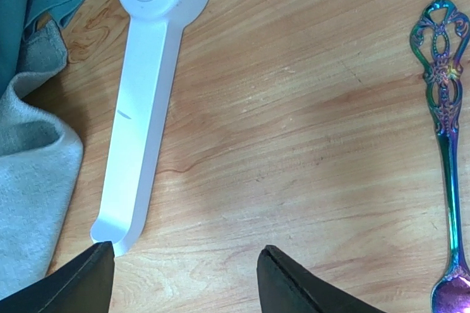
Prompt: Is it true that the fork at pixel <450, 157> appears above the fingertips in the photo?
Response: Yes.

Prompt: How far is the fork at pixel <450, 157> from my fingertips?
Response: 152 mm.

